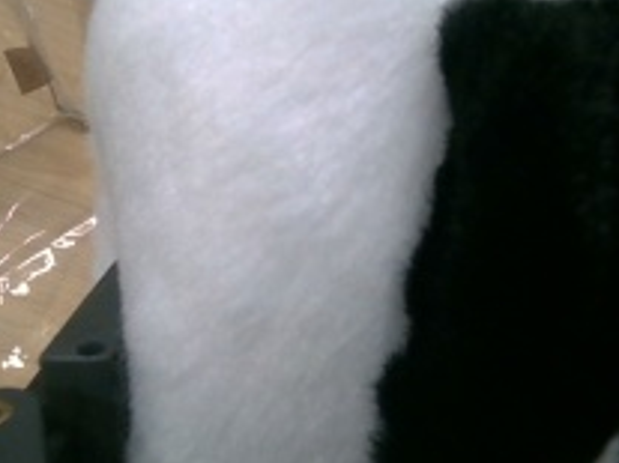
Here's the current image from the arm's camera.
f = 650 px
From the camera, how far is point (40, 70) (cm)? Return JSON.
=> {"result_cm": 42}
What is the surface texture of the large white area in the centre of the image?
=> Soft and furry
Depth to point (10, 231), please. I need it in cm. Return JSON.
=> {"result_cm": 35}
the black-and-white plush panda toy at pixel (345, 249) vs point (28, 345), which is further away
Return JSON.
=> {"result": "point (28, 345)"}
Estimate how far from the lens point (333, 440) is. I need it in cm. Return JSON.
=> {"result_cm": 6}
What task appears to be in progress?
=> Approaching or handling a black-and-white item
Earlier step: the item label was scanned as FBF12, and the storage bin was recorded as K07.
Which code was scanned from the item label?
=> FBF12
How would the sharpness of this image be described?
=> The image is somewhat soft and blurry, with little fine detail.
